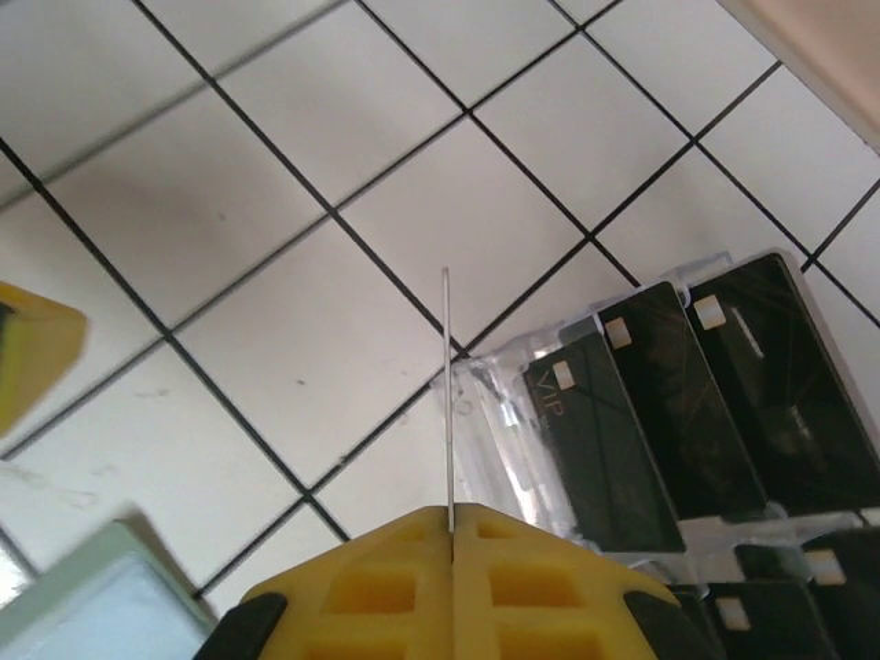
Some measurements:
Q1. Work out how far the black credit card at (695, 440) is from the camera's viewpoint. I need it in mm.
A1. About 190 millimetres.

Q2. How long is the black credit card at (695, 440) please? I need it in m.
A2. About 0.083 metres.

